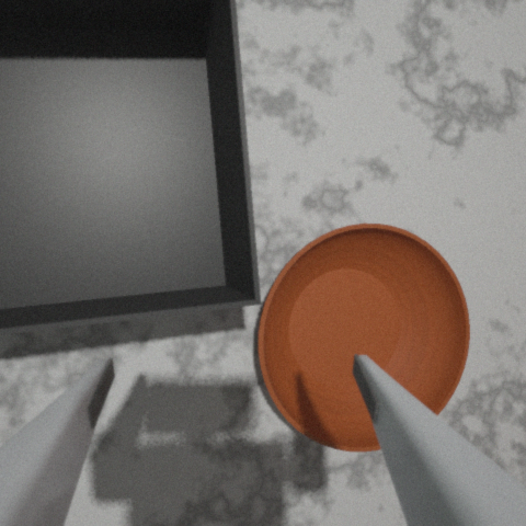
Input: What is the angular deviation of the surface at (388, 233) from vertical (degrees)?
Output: Approx. 23 deg.
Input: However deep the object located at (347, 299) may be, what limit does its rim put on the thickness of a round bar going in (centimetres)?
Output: Approx. 13cm.
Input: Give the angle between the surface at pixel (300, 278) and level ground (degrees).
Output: Approx. 41 deg.
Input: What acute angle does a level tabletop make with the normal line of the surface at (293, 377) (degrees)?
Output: Approx. 50 deg.
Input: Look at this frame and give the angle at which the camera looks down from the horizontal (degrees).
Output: Approx. 75 deg.
